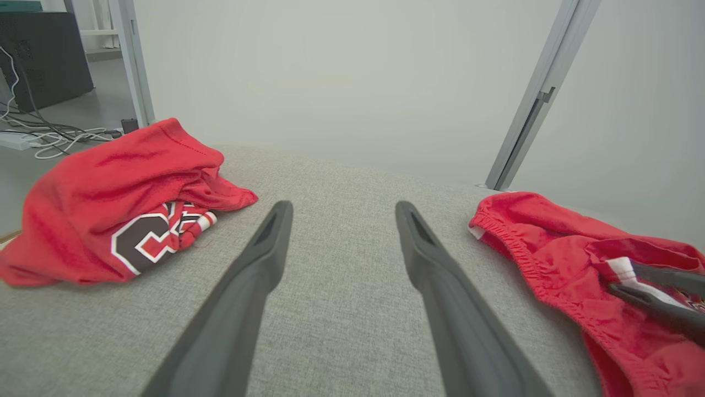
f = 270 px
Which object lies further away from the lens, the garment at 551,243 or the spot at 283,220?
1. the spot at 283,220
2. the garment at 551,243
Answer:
2
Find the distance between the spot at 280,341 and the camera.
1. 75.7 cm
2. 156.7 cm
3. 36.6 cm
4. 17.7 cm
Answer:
4
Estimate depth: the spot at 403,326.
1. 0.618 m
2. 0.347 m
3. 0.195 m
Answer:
3
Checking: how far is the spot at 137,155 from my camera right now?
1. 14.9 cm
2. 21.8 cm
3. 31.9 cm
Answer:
2
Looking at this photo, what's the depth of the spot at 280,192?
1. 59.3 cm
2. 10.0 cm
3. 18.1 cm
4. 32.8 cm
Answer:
4
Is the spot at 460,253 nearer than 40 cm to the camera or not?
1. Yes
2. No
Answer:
1
